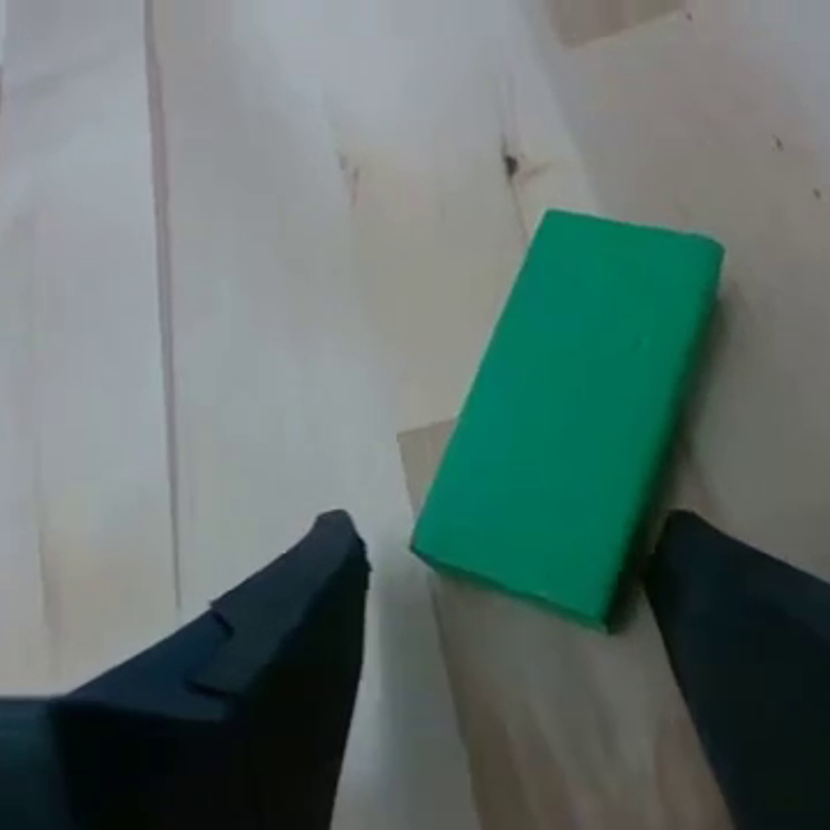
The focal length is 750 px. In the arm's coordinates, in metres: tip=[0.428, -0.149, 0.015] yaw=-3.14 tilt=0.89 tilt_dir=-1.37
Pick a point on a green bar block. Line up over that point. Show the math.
Green bar block: pixel (572, 416)
Spot straight below the gripper: (509, 552)
Offset right in the image ≈ 0.012 m
Offset up in the image ≈ 0.014 m
Image right, in the arm's axes = (cos(yaw), sin(yaw)) = (cos(-3.14), sin(-3.14)) = (-1.000, -0.002)
Image up, in the arm's axes = (-sin(yaw), cos(yaw)) = (0.002, -1.000)
Move = offset right × image right + offset up × image up = 0.012 × (-1.000, -0.002) + 0.014 × (0.002, -1.000) = (-0.012, -0.014) m
New position = tip + move = (0.428, -0.149) + (-0.012, -0.014) = (0.416, -0.163) m
Length of the move = √((-0.012)² + (-0.014)²) = 0.018 m
Lined up already (within 0.02 m)? 0.018 < 0.02, so yes
